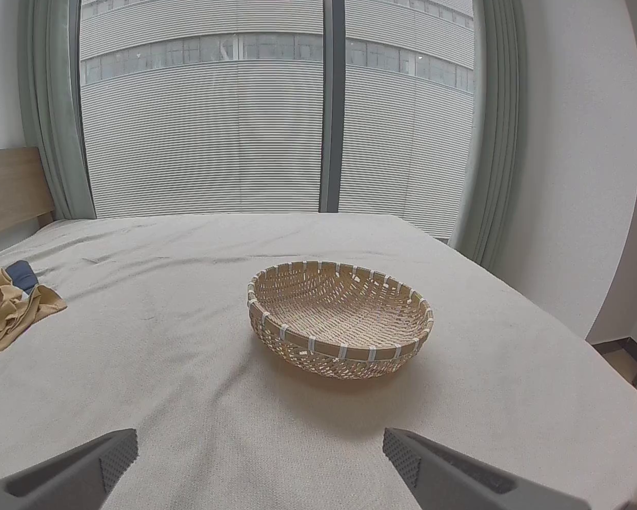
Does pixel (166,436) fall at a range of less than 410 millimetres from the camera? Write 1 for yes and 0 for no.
1
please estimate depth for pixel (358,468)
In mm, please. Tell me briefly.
About 212 millimetres.
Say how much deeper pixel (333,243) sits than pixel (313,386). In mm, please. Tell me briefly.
Just about 596 millimetres.
